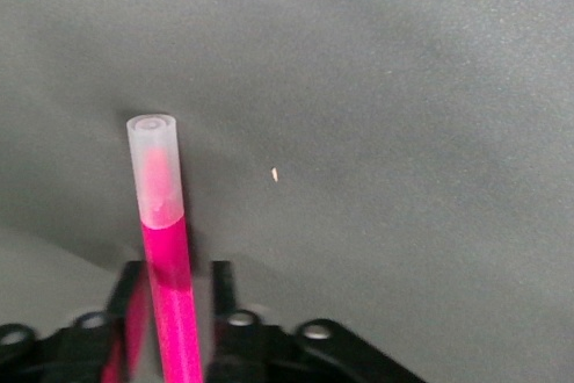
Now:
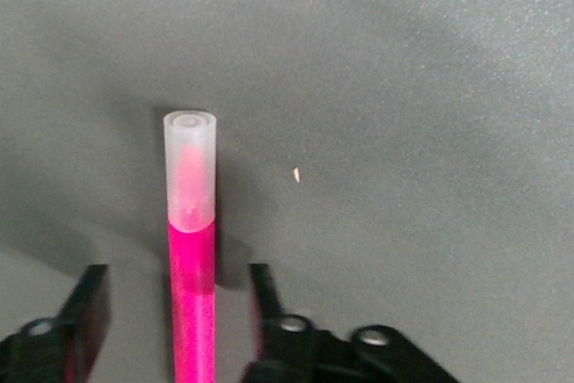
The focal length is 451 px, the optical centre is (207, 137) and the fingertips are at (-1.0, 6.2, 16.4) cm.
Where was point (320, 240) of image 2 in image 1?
[299, 236]
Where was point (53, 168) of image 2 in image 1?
[45, 170]
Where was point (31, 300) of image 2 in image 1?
[21, 293]
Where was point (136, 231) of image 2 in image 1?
[122, 226]
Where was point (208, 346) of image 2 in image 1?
[192, 337]
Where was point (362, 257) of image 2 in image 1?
[339, 252]
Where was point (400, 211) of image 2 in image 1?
[374, 208]
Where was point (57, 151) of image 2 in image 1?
[48, 154]
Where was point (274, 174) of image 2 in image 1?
[253, 174]
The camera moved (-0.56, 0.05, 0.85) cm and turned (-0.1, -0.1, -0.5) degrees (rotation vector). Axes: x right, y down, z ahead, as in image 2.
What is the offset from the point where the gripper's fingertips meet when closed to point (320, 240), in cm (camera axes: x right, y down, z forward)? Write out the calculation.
Same point in image 1: (299, 236)
Lens distortion: small
Corrected for the turn = (299, 236) rotated by (0.1, 0.1, 0.5) degrees = (299, 236)
Parallax in x = 299 - 320 = -21 px
Pixels from centre = 299 - 207 = 92 px
Depth = (focal length * move right - pixels from centre * move ahead) / parallax = (451 * (-0.56) - 92 * 0.85) / (-21) = (-252.56 - 78.2) / (-21) = -330.76 / (-21) = 15.8 cm
Right of the camera = (x - centre x) * depth / focal length = (320 - 207) * 15.8 / 451 = 4.0 cm
Down from the camera = (y - centre y) * depth / focal length = (240 - 137) * 15.8 / 451 = 3.6 cm
From the fingertips = (right, down, depth) - fingertips = (4.0, 3.6, 15.8) - (-1.0, 6.2, 16.4) = (5.0, -2.6, -0.6) cm
Would closing now pinch that exact spot? no
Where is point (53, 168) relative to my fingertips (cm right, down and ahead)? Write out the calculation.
Same point in image 1: (45, 170)
Lens distortion: small
Corrected for the turn = (45, 170) rotated by (0.1, 0.1, 0.5) degrees = (46, 168)
Parallax in x = 46 - 53 = -7 px, too small to triangulate
Depth by eye ~ 15.1 cm
Right of the camera = (x - centre x) * depth / focal length = (53 - 207) * 15.1 / 451 = -5.2 cm
Down from the camera = (y - centre y) * depth / focal length = (168 - 137) * 15.1 / 451 = 1.0 cm
From the fingertips = (right, down, depth) - fingertips = (-5.2, 1.0, 15.1) - (-1.0, 6.2, 16.4) = (-4.2, -5.2, -1.3) cm
Would closing now pinch that exact spot? no
